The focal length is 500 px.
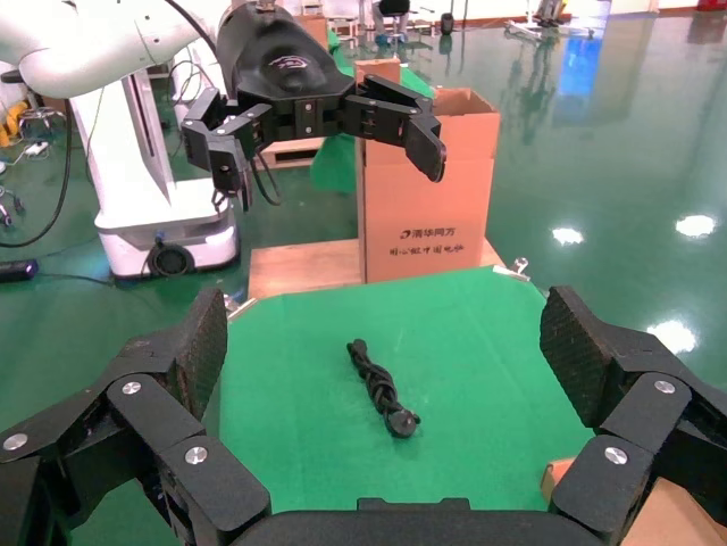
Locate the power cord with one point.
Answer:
(381, 390)

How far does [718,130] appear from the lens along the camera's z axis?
3.647m

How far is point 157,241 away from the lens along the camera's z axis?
83.99 inches

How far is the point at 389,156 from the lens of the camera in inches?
57.22

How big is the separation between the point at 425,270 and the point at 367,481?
45.47 inches

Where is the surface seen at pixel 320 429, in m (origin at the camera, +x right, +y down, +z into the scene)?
(-0.059, 0.217, 0.683)

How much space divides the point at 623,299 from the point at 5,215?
128.40 inches

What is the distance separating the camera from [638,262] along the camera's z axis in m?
2.287

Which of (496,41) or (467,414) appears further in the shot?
(496,41)

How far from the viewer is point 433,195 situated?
1544mm

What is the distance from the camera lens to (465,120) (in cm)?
141.0

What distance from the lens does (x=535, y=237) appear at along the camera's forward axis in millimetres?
2476

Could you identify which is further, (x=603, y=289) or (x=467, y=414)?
(x=603, y=289)

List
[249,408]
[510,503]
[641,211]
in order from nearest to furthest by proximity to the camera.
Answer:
[510,503] < [249,408] < [641,211]

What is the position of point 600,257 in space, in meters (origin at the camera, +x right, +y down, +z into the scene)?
(1.105, -0.071, 2.326)

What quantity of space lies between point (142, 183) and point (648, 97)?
4.249 metres

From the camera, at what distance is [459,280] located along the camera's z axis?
3.092 ft

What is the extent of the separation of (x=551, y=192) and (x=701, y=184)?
90.7 centimetres
